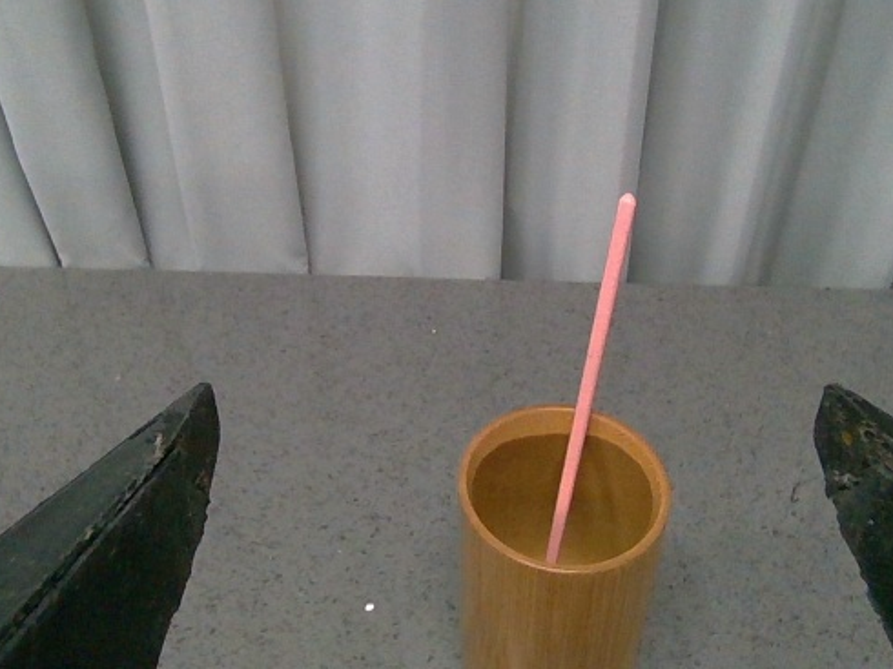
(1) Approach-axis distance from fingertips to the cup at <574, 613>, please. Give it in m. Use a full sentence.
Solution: The axial distance from the jaws to the cup at <574, 613> is 0.085 m.
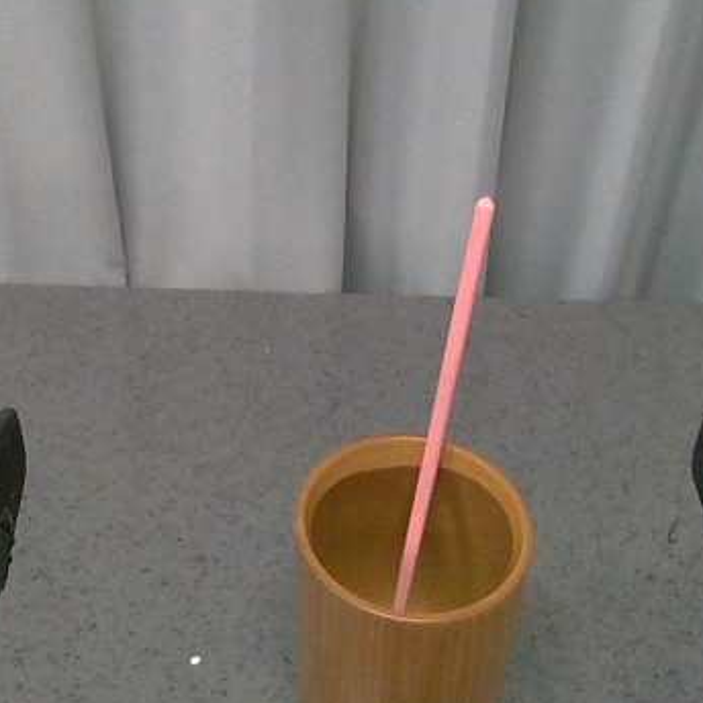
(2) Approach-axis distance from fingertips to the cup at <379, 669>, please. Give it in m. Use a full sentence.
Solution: The axial distance from the jaws to the cup at <379, 669> is 0.087 m.
